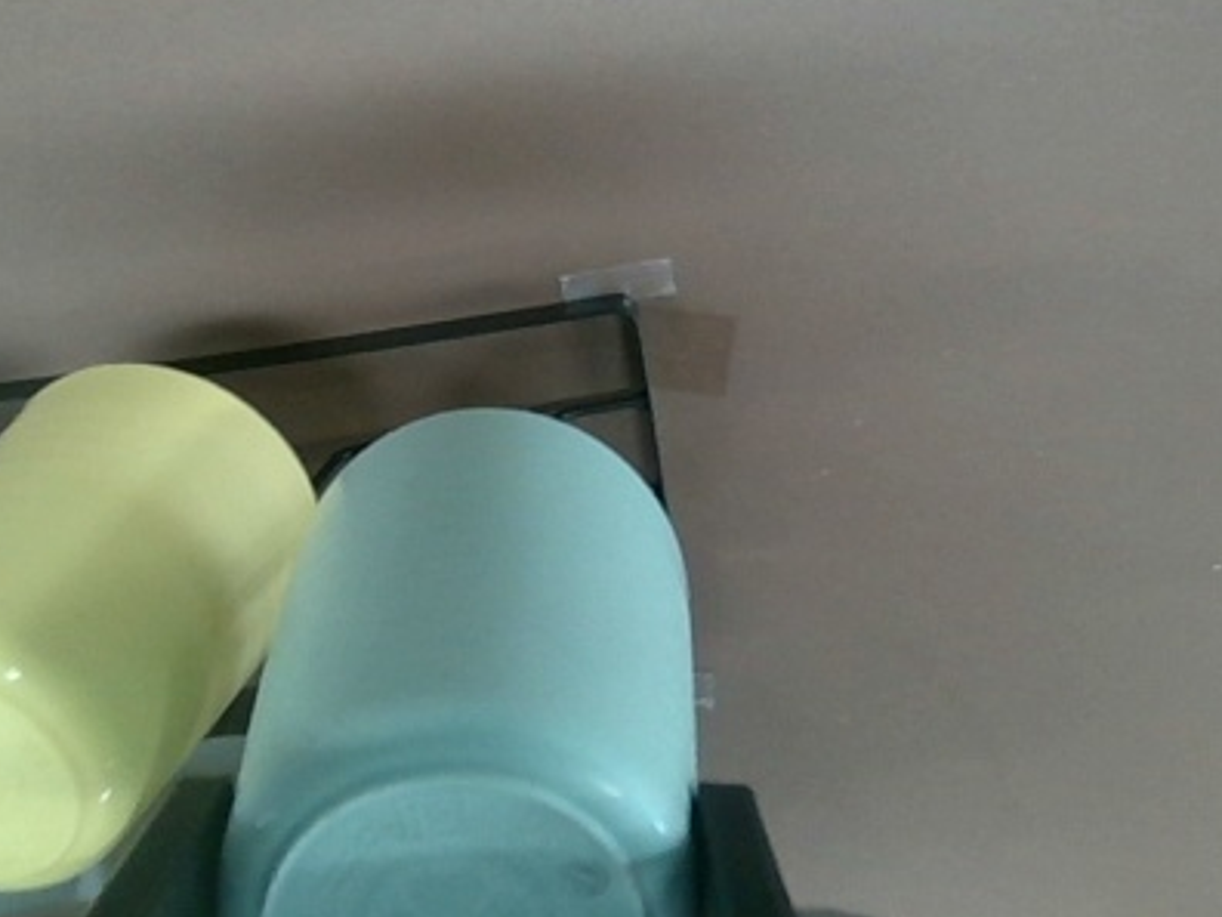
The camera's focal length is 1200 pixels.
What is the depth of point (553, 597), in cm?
16.1
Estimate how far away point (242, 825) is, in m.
0.136
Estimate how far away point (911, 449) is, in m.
0.337
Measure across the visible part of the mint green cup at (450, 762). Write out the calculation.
Real size ≈ 5.5 cm
Edge pixels: (245, 755), (696, 772)
Apparent size = √((696 - 245)² + (772 - 755)²) = 451 px
